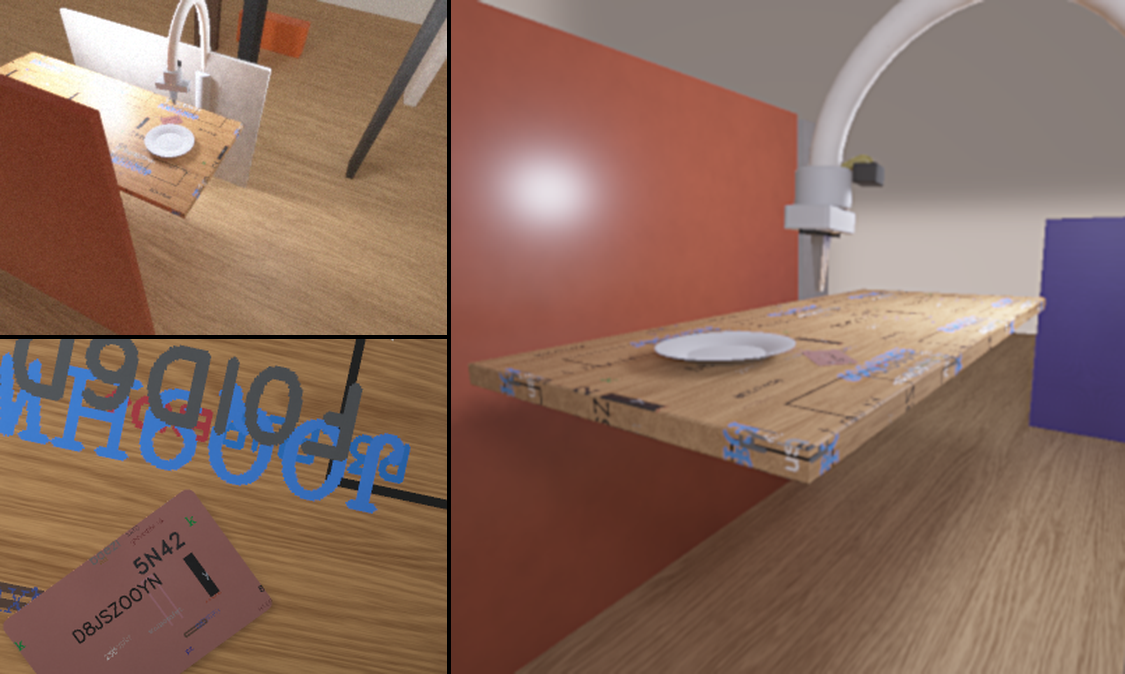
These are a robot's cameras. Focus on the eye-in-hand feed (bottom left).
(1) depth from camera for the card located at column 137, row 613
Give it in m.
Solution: 0.216 m
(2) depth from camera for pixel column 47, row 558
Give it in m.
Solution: 0.212 m
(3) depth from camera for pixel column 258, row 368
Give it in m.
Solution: 0.219 m
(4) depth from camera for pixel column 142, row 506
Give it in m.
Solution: 0.216 m
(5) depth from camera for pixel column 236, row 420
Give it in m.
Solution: 0.219 m
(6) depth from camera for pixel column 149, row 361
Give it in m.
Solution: 0.213 m
